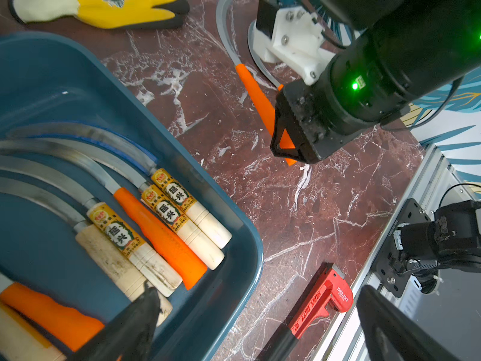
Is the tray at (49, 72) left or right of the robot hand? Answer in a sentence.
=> To center on the tray at (49, 72), the arm must translate left.
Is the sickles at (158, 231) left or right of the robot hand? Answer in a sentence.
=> To center on the sickles at (158, 231), the arm must translate left.
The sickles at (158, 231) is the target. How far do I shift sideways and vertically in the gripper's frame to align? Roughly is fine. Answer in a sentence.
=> The sideways and vertical offset from the gripper's axis to the sickles at (158, 231) is 12cm left and 8cm down.
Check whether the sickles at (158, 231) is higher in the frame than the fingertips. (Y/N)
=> Y.
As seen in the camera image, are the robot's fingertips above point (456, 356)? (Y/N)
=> Y.
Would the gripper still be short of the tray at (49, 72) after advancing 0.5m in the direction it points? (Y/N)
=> N.
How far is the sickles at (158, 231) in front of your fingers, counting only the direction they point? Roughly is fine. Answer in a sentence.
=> Depth-wise, along the approach, the sickles at (158, 231) lies in front of the fingers by 13cm.
